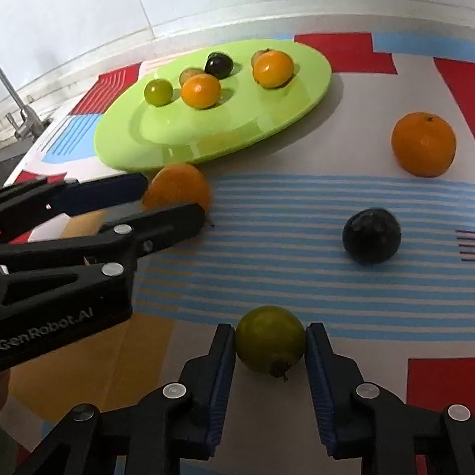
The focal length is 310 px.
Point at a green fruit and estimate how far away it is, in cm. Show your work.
Position in the image: (269, 337)
Edges: (243, 316), (295, 363)
Apparent size = sqrt((295 - 243)^2 + (363 - 316)^2) = 70 px
True size: about 2.7 cm
Depth = focal length * true size / apparent size = 310 * 2.7 / 70 = 12.0 cm
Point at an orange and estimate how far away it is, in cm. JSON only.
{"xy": [422, 140], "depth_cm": 15.1}
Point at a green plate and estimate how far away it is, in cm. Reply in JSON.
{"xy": [138, 135], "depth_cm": 24.0}
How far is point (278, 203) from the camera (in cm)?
17.7
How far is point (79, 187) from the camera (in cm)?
14.5
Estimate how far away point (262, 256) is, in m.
0.160
